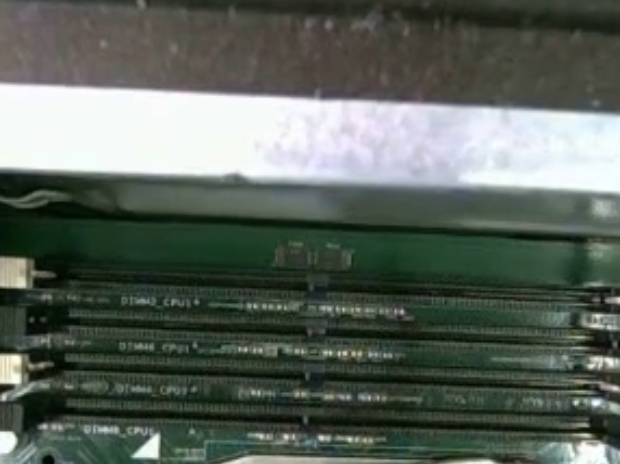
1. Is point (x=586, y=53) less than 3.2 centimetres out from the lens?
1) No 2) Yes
1
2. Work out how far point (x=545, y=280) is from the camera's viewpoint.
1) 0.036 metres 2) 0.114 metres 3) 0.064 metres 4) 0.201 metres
4
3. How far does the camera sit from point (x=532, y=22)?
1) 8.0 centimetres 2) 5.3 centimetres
2
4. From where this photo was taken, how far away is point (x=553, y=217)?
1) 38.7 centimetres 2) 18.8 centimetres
2
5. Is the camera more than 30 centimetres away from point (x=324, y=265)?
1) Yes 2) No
2
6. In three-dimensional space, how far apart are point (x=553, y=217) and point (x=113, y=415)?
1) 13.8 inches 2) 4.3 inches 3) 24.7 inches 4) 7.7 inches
2
